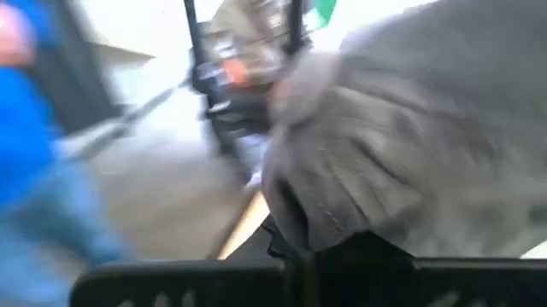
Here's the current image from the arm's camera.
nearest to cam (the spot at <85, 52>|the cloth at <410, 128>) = the cloth at <410, 128>
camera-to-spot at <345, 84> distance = 3.3 inches
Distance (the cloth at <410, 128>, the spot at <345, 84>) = 0.9 inches
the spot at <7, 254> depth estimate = 25.1 inches
